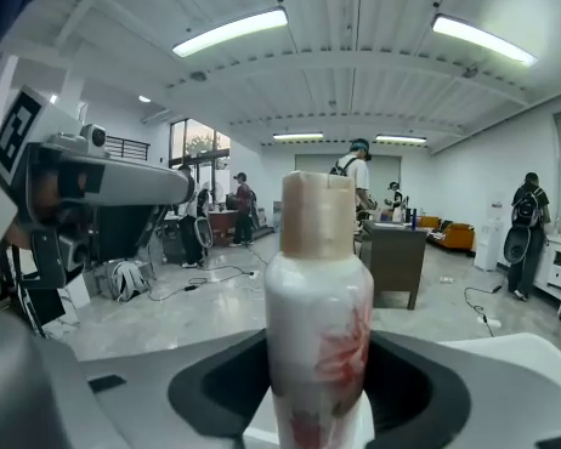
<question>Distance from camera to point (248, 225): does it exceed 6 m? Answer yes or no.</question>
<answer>No.</answer>
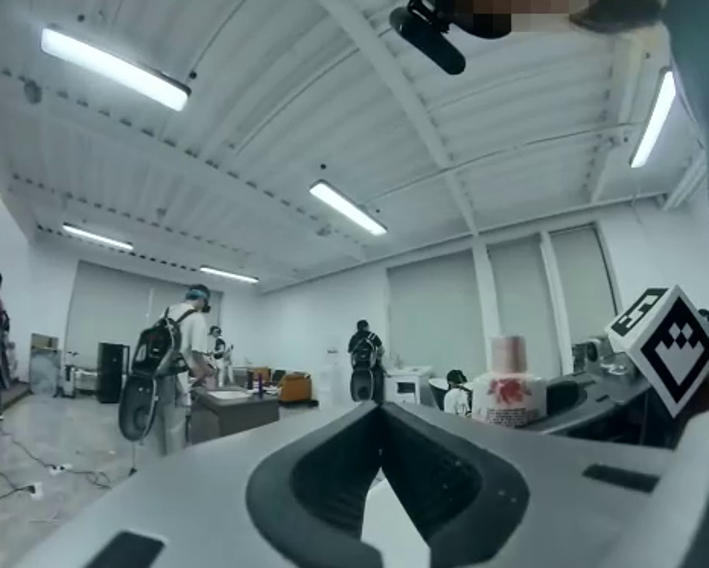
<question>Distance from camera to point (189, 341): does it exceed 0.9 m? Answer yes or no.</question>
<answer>Yes.</answer>
